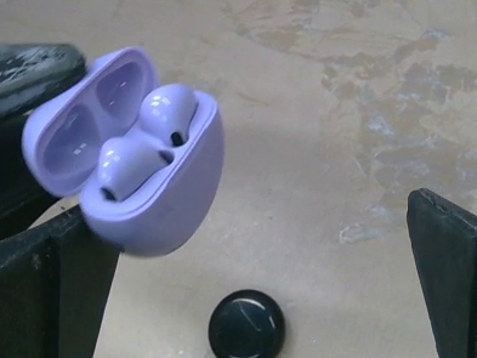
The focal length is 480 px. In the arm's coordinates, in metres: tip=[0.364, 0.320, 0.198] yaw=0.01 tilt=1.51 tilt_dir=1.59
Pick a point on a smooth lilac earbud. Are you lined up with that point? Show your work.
Smooth lilac earbud: at (168, 109)
Where the gripper would land if lowered vertically: (338, 339)
Error right in the picture ≈ -0.015 m
Error up in the picture ≈ 0.005 m
Picture right, in the arm's axes = (cos(yaw), sin(yaw)) = (cos(0.01), sin(0.01)) = (1.000, 0.010)
Picture up, in the arm's axes = (-sin(yaw), cos(yaw)) = (-0.010, 1.000)
Move = error right × picture right + error up × picture up = -0.015 × (1.000, 0.010) + 0.005 × (-0.010, 1.000) = (-0.015, 0.005) m
Goal = tip + move = (0.364, 0.320) + (-0.015, 0.005) = (0.349, 0.325) m
Length of the move = √((-0.015)² + 0.005²) = 0.016 m
Lined up (within 0.02 m)? 0.016 < 0.02, so yes
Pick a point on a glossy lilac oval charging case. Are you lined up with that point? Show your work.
Glossy lilac oval charging case: at (152, 222)
Where the gripper would land if lowered vertically: (338, 339)
Error right in the picture ≈ -0.018 m
Error up in the picture ≈ -0.023 m (as if seen from straight overhead; perspective puts the point's pixel above the landing spot)
Picture right, in the arm's axes = (cos(yaw), sin(yaw)) = (cos(0.01), sin(0.01)) = (1.000, 0.010)
Picture up, in the arm's axes = (-sin(yaw), cos(yaw)) = (-0.010, 1.000)
Move = error right × picture right + error up × picture up = -0.018 × (1.000, 0.010) + (-0.023) × (-0.010, 1.000) = (-0.018, -0.023) m
Goal = tip + move = (0.364, 0.320) + (-0.018, -0.023) = (0.346, 0.297) m
Length of the move = √((-0.018)² + (-0.023)²) = 0.029 m
Lined up (within 0.02 m)? 0.029 ≥ 0.02, so no
